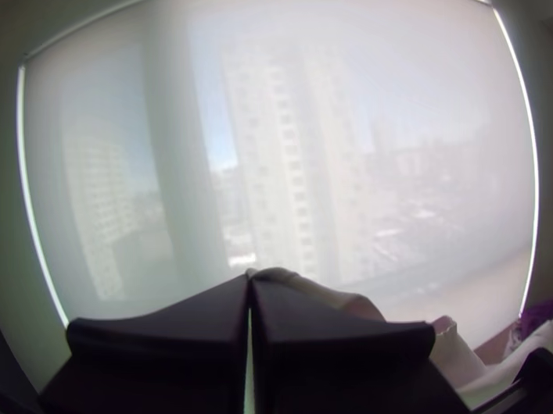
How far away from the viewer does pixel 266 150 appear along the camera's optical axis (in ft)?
2.14

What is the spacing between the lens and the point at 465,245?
74.3 cm

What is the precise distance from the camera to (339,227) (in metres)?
0.69

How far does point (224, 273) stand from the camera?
687 millimetres

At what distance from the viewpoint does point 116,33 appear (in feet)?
1.85

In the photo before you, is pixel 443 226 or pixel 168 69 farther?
pixel 443 226

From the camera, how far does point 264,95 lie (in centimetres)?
63.3

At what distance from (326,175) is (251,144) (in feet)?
0.67

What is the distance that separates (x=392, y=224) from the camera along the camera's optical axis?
2.320 feet

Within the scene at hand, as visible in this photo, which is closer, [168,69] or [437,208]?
[168,69]

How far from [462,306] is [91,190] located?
129.4 centimetres

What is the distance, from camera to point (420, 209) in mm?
709

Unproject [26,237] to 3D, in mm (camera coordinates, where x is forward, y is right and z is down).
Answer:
(613, -840, 103)

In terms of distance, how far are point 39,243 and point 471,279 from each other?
58.89 inches

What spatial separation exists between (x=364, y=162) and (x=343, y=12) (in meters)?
0.45

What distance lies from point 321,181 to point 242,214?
0.713 ft

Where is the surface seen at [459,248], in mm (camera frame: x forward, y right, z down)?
(742, 616, 134)

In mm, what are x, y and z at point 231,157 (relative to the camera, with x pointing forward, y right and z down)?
(649, -110, -123)

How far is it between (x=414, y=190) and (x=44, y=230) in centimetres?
113.6

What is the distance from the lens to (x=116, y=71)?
584 mm

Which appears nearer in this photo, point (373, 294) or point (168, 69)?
point (168, 69)
